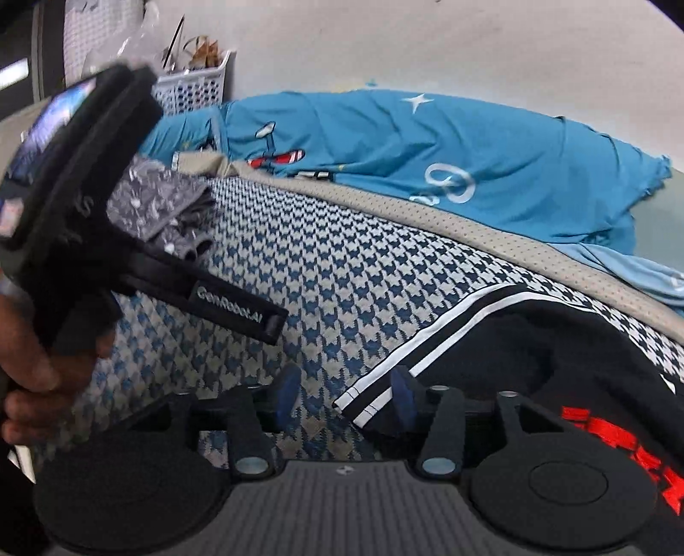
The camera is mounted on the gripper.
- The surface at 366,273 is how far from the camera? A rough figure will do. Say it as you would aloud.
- Three hundred seventeen millimetres
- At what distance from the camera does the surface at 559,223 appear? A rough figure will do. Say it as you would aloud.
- Two hundred ninety-five millimetres
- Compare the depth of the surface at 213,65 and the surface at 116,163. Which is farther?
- The surface at 213,65
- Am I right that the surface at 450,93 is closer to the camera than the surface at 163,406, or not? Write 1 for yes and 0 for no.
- 0
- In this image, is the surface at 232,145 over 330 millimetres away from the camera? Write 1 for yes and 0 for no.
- 1
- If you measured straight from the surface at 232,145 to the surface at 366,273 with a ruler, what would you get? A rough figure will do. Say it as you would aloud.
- Five hundred thirty-six millimetres
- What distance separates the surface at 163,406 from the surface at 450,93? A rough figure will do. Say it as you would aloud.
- Five hundred eighteen millimetres
